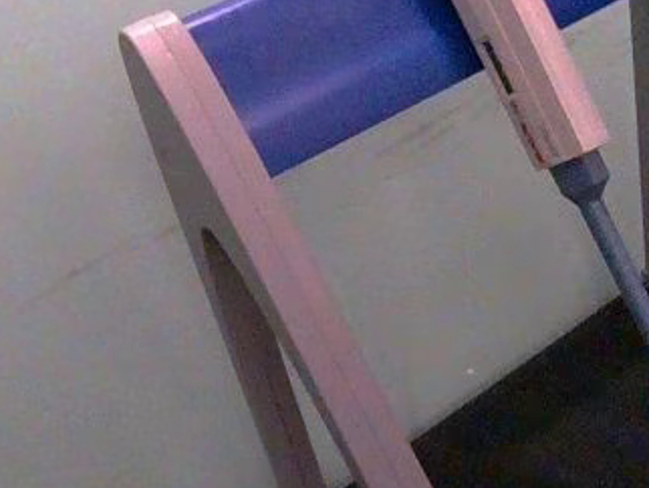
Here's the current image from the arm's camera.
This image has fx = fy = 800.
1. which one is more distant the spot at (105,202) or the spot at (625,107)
The more distant is the spot at (625,107).
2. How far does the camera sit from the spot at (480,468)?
I'd say 14.1 inches.
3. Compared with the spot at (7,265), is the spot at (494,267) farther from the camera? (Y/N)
Y
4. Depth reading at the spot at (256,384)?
I'd say 13.0 inches.
